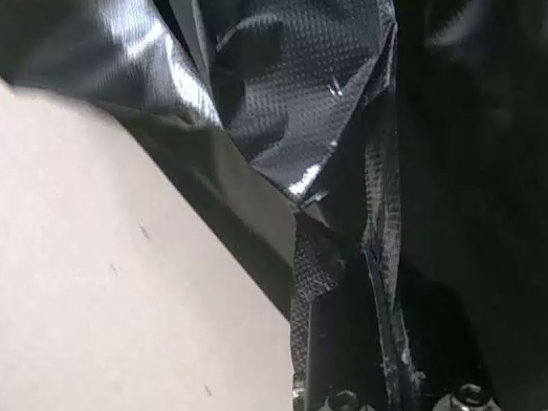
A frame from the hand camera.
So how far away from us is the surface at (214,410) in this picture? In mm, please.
About 412 mm
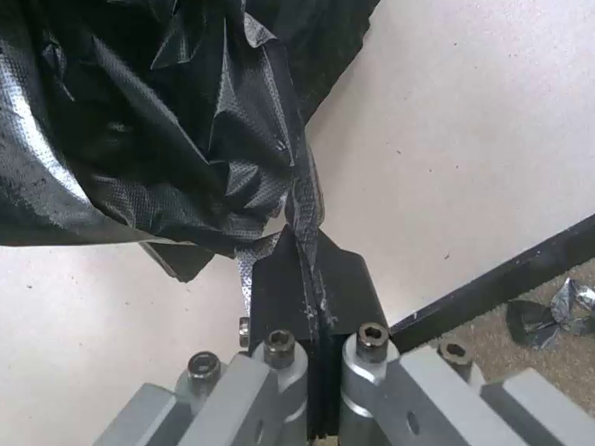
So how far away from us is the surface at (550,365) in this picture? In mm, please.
About 477 mm
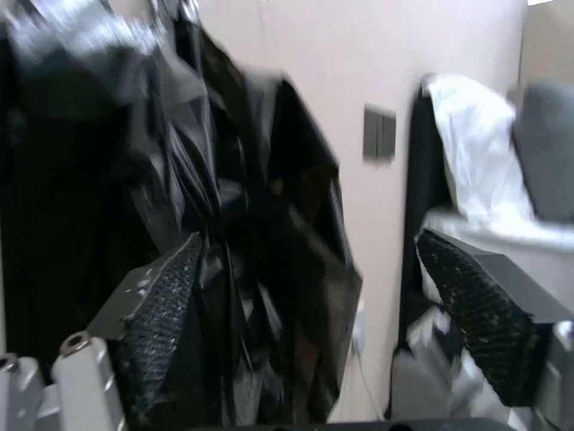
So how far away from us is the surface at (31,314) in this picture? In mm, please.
About 250 mm
